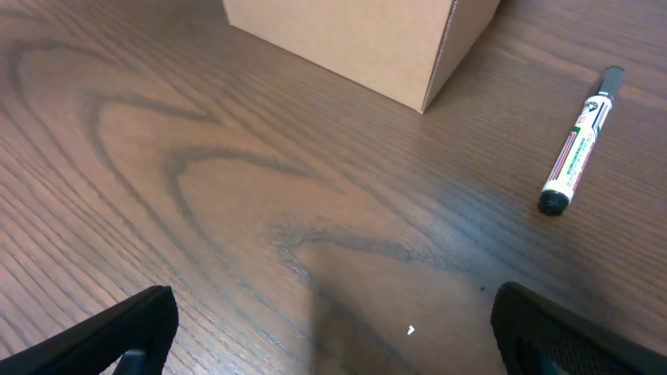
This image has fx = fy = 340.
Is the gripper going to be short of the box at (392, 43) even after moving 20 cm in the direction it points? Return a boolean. false
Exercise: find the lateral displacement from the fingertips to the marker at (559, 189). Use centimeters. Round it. right 13 cm
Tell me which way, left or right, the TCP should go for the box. right
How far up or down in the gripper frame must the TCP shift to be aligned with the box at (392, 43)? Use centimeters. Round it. up 6 cm
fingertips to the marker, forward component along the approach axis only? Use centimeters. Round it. 10 cm
